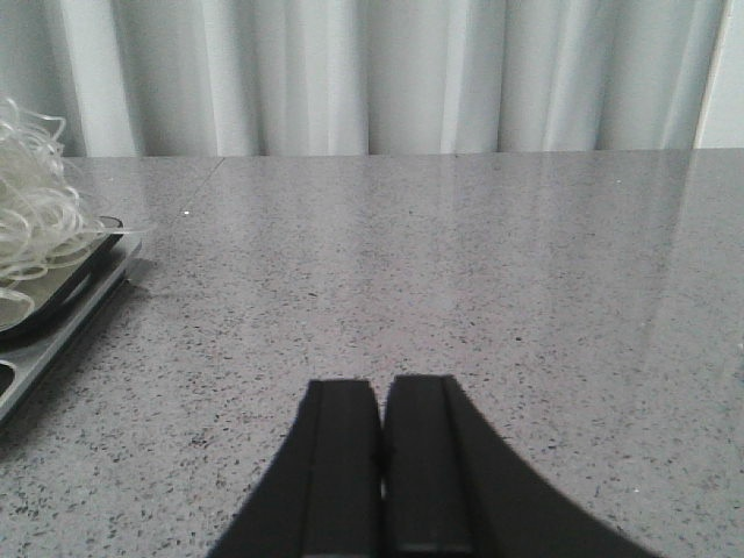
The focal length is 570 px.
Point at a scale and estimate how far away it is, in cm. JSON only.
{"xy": [68, 293], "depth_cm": 29.2}
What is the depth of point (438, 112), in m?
0.70
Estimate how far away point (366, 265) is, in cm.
40.0
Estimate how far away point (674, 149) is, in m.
0.70
